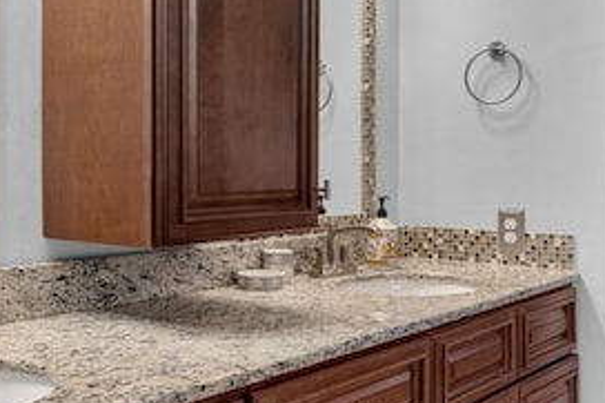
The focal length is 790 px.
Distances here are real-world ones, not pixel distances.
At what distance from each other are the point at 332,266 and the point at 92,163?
3.34 feet

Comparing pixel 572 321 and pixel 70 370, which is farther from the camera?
pixel 572 321

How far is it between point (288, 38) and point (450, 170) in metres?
1.26

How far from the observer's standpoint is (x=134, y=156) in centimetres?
141

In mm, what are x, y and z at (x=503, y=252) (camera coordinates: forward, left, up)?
(2648, -645, -162)

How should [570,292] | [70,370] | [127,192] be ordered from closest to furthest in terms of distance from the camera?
[70,370], [127,192], [570,292]

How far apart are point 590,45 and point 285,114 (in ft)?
4.09

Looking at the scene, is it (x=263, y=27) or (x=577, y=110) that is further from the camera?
(x=577, y=110)

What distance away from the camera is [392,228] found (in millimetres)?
2605

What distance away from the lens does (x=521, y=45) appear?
2618 mm

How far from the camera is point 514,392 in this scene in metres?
2.11

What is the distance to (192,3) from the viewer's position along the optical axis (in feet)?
4.70

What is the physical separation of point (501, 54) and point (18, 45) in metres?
1.66

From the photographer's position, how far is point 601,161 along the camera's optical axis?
2.47 metres

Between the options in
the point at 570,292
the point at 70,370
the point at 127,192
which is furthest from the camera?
the point at 570,292

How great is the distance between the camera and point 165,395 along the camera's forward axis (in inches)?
41.8

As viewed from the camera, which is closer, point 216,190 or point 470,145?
point 216,190

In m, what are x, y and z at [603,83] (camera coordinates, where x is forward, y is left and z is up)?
(2.45, -0.90, 0.36)

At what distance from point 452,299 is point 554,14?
1.12 metres

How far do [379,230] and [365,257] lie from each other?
99 mm

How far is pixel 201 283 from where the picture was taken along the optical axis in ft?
6.37

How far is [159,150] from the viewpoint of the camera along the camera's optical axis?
4.59ft

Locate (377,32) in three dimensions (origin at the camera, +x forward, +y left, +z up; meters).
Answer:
(2.78, -0.26, 0.60)
